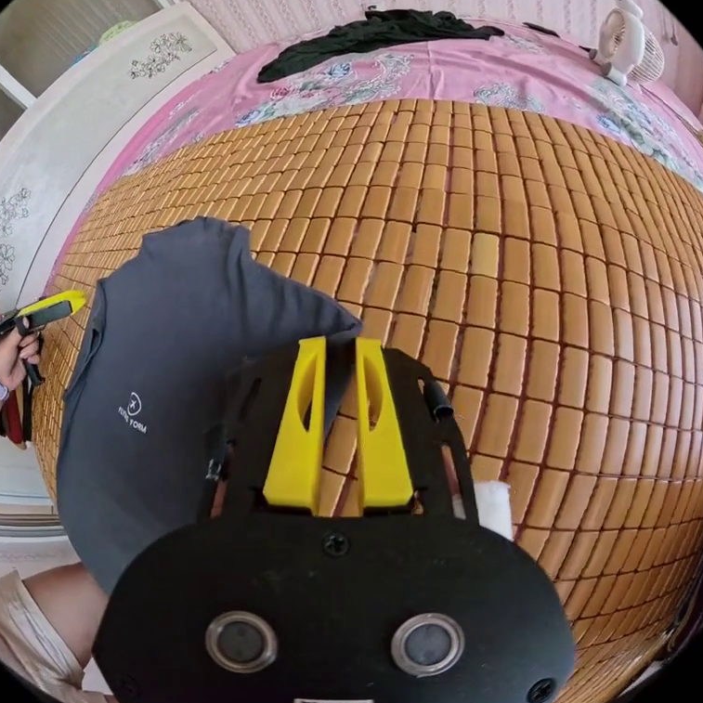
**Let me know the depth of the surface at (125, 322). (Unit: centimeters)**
28.2 cm

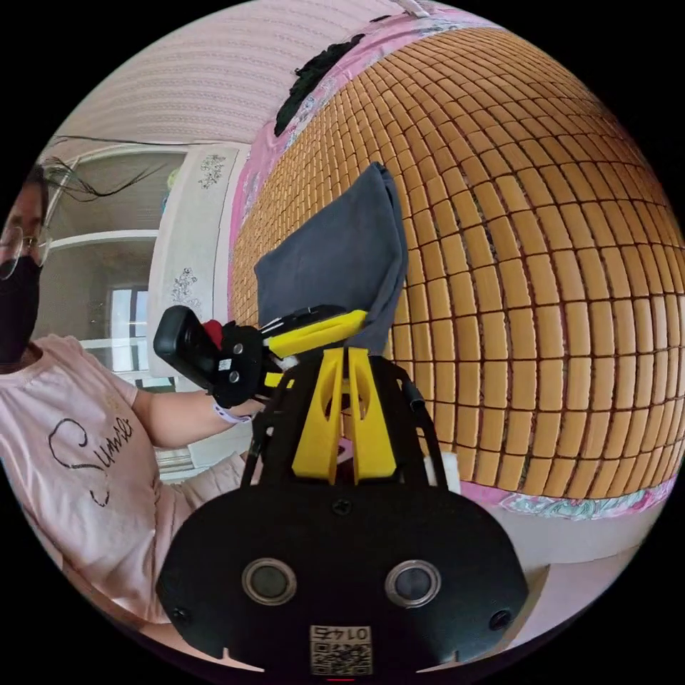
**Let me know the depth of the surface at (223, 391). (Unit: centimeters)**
17.3 cm

